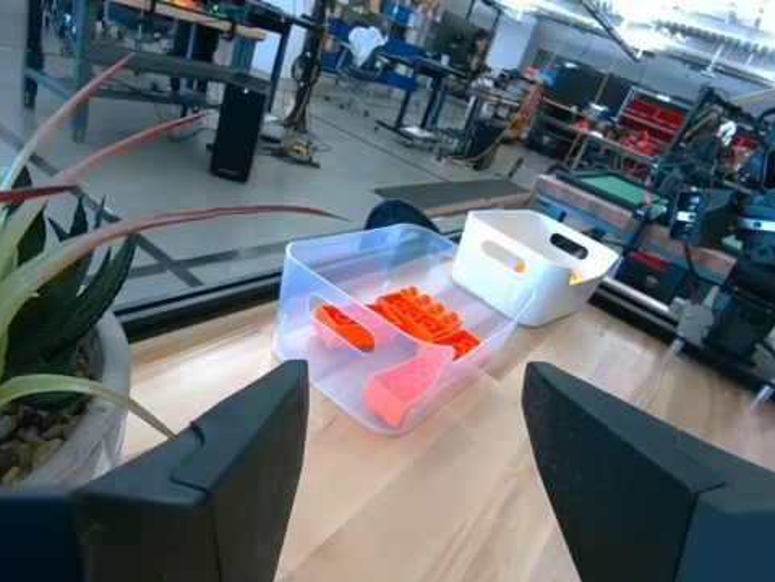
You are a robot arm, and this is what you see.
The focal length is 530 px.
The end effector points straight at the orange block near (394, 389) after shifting 0.0 cm to the left and 11.3 cm down.
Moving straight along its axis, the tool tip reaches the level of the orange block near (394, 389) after 19.6 cm.
